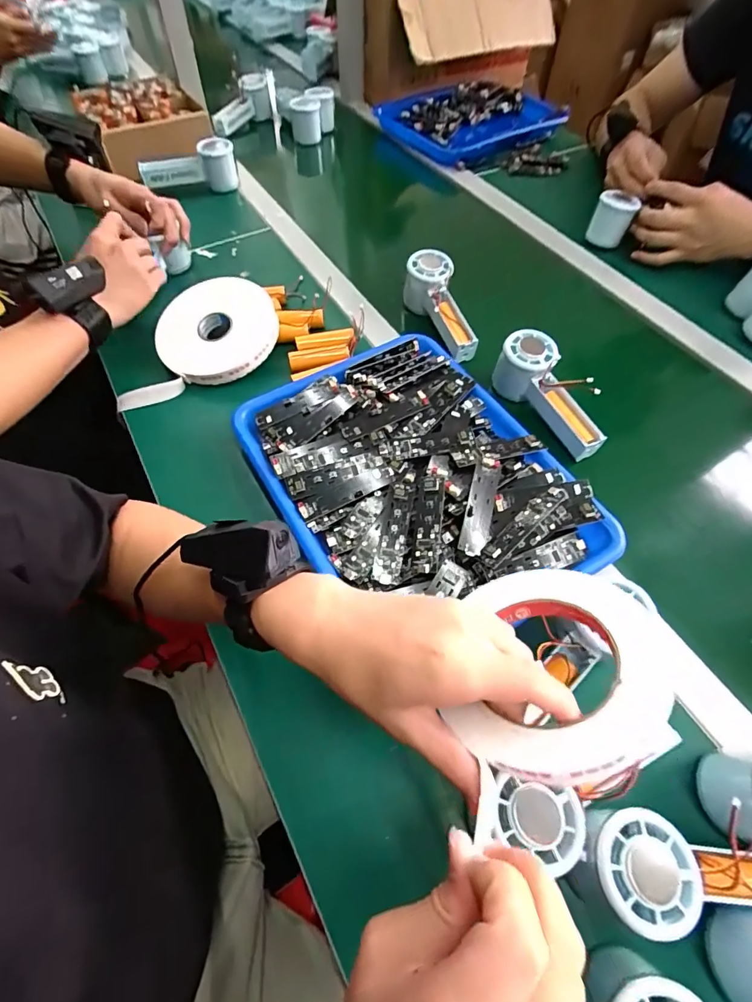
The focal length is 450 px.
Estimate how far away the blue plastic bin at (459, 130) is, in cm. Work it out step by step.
Edges: (407, 147), (567, 108)
True size: about 33.2 cm
Apparent size = sqrt((567 - 407)^2 + (147 - 108)^2) = 165 px
Depth = focal length * true size / apparent size = 450 * 33.2 / 165 = 90.5 cm
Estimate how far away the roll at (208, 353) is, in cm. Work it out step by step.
Edges: (118, 397), (272, 352)
True size: about 19.0 cm
Apparent size = sqrt((272 - 118)^2 + (397 - 352)^2) = 160 px
Depth = focal length * true size / apparent size = 450 * 19.0 / 160 = 53.4 cm
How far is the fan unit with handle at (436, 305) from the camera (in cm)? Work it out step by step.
Edges: (422, 249), (460, 362)
True size: about 15.2 cm
Apparent size = sqrt((460 - 422)^2 + (362 - 249)^2) = 119 px
Depth = focal length * true size / apparent size = 450 * 15.2 / 119 = 57.5 cm
